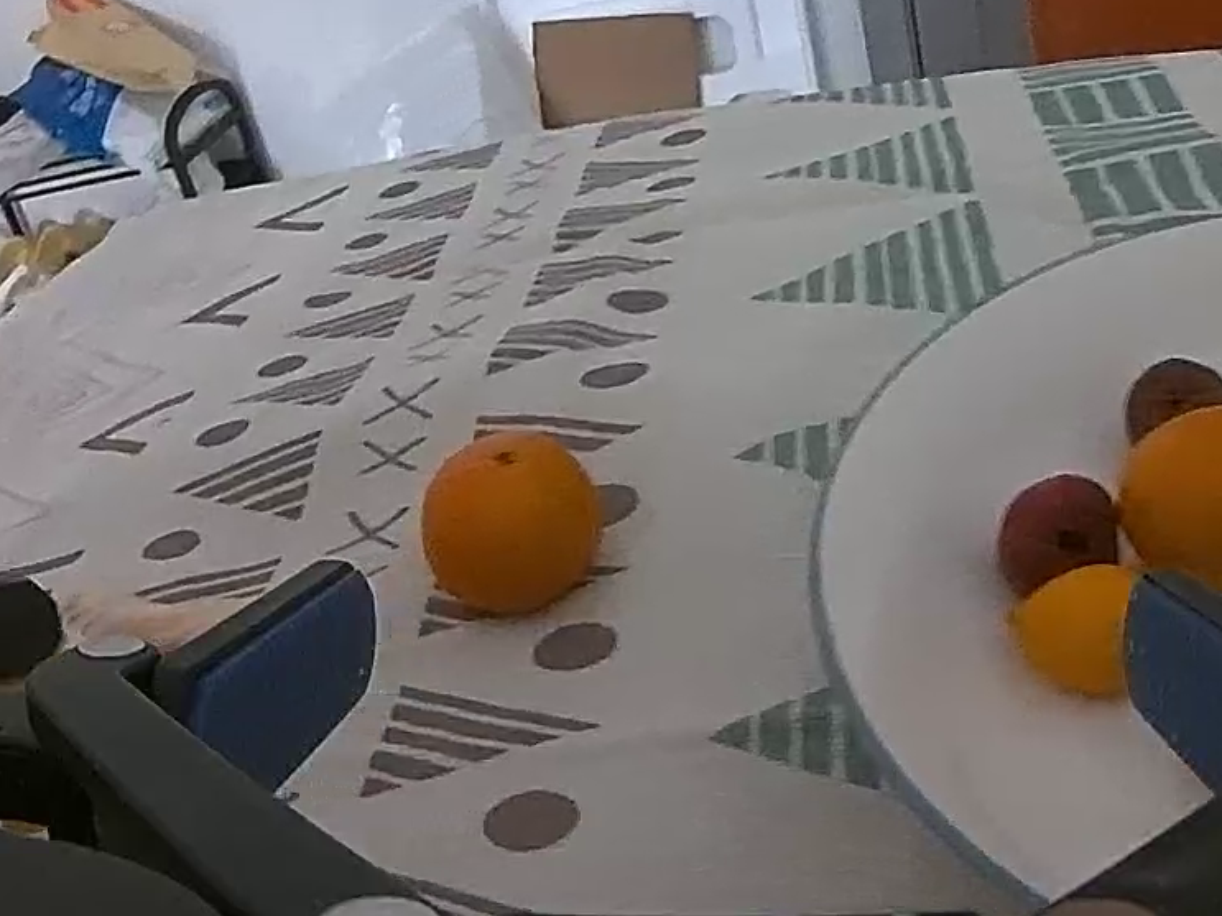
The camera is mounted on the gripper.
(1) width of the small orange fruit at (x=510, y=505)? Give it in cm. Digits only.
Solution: 4.2
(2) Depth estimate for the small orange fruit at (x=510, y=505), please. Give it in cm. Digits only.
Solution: 26.3
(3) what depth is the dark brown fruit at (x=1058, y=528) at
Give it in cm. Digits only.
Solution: 22.6
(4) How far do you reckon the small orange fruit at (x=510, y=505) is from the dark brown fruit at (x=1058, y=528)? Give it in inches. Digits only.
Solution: 4.6
